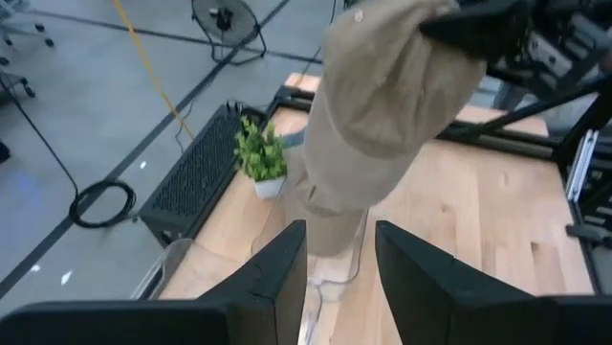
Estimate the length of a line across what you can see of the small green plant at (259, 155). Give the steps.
True size ≈ 10.9 cm
Opposite edges: (253, 123), (264, 179)
Apparent size = √((264 - 253)² + (179 - 123)²) = 57 px
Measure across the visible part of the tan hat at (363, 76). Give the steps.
True size ≈ 14.9 cm
Opposite edges: (324, 42), (433, 136)
Apparent size = √((433 - 324)² + (136 - 42)²) = 144 px
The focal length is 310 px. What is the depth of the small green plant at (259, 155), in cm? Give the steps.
Depth = focal length · true size / apparent size = 310 · 10.9 / 57 = 59.3 cm
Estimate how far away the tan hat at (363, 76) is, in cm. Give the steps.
Depth = focal length · true size / apparent size = 310 · 14.9 / 144 = 32.1 cm
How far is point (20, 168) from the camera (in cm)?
185.7
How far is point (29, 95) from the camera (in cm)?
233.7
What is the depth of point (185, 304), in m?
0.04
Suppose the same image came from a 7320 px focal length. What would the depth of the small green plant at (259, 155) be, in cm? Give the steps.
Depth = focal length · true size / apparent size = 7320 · 10.9 / 57 = 1399.8 cm
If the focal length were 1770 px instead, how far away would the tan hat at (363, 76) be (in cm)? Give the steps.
Depth = focal length · true size / apparent size = 1770 · 14.9 / 144 = 183.1 cm
